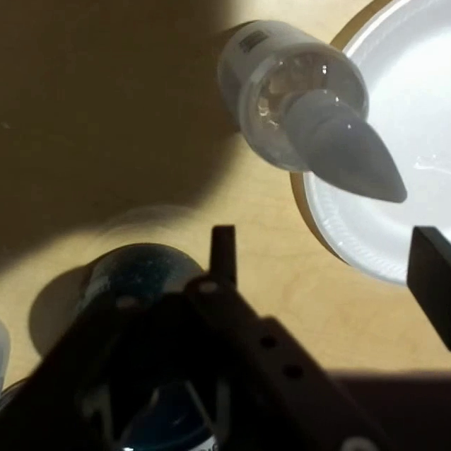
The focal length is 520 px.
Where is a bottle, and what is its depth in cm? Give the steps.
Location: (294, 91)
Opposite edges: (290, 170), (348, 58)
Apparent size = sqrt((348 - 290)^2 + (170 - 58)^2) = 126 px
Actual size: about 5.4 cm
Distance from the camera = focal length * actual size / apparent size = 520 * 5.4 / 126 = 22.3 cm
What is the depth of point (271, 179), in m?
0.344
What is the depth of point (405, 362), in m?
0.436
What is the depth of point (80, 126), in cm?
31.1
